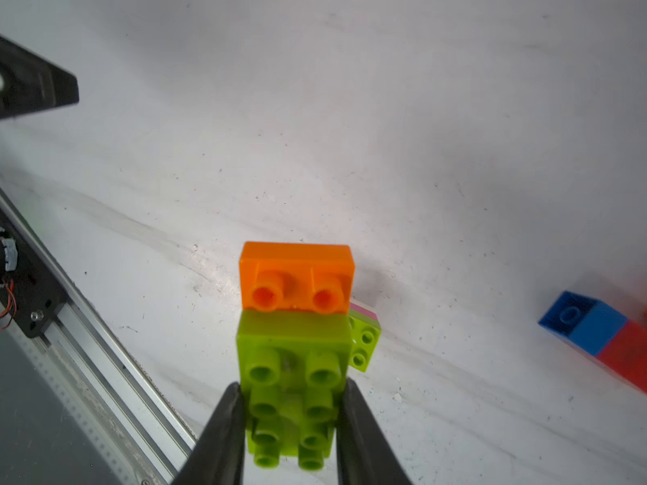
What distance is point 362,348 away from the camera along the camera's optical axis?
19.1 centimetres

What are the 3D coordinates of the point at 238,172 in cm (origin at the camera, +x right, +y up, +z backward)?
(-8.4, 6.4, -25.8)

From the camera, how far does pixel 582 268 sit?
0.765 feet

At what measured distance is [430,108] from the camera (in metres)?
0.241

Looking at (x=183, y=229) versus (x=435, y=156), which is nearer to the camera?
(x=435, y=156)

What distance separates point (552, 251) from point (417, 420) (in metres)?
0.168

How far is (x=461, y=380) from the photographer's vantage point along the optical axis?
242 mm

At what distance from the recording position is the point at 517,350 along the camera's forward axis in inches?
9.37

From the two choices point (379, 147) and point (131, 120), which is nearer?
point (379, 147)

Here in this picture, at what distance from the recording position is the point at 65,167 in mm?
277

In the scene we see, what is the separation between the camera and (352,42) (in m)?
0.246

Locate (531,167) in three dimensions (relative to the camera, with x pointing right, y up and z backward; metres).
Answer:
(0.162, 0.055, -0.235)

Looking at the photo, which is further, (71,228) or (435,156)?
(71,228)

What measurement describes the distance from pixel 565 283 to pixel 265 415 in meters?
0.256

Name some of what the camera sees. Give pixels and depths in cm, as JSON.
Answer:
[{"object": "lime green brick", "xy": [292, 357], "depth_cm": 7.9}, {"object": "orange brick", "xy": [297, 268], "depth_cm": 7.9}]

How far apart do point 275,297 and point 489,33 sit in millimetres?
276

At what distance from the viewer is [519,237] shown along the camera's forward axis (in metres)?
0.237

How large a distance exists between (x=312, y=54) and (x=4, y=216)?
39.3 cm
